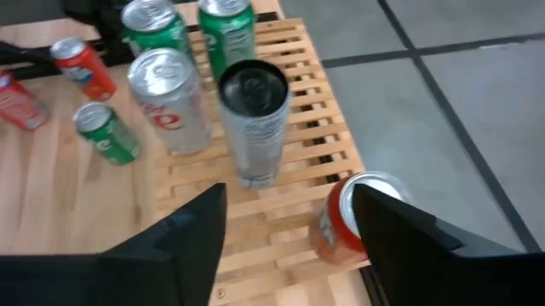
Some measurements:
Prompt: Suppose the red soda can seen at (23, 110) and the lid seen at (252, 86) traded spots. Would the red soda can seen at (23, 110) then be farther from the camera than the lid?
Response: no

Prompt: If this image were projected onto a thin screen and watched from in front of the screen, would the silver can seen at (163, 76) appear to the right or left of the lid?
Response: left

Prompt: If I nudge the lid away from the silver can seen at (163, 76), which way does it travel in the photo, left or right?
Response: right

